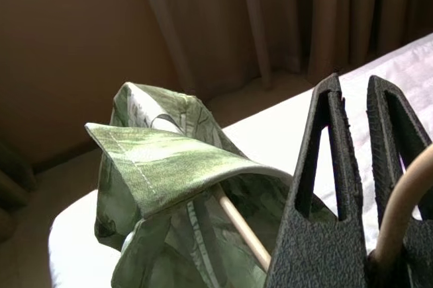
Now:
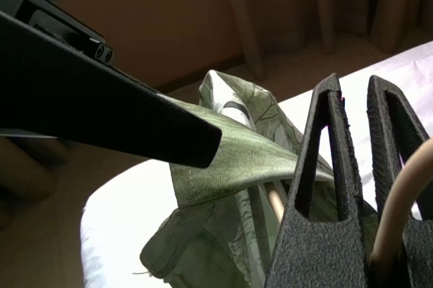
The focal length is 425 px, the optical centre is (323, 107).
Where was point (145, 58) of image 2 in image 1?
[101, 104]
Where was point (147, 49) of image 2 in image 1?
[102, 96]
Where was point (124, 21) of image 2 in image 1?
[81, 71]
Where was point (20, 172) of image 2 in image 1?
out of view
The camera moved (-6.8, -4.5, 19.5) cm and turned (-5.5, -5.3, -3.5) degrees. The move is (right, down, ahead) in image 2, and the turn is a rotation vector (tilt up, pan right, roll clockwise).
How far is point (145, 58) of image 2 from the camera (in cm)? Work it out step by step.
Same point in image 1: (101, 104)
Lens distortion: small
Without the rotation = (101, 104) rotated by (5.5, 5.3, 3.5) degrees = (149, 52)
Shift in y = 52 - 58 = -6 px, too small to triangulate
Estimated depth ≈ 160.5 cm
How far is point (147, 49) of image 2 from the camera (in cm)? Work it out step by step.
Same point in image 1: (102, 96)
Lens distortion: small
Without the rotation = (102, 96) rotated by (5.5, 5.3, 3.5) degrees = (150, 44)
Shift in y = 44 - 49 = -5 px, too small to triangulate
Estimated depth ≈ 158.7 cm
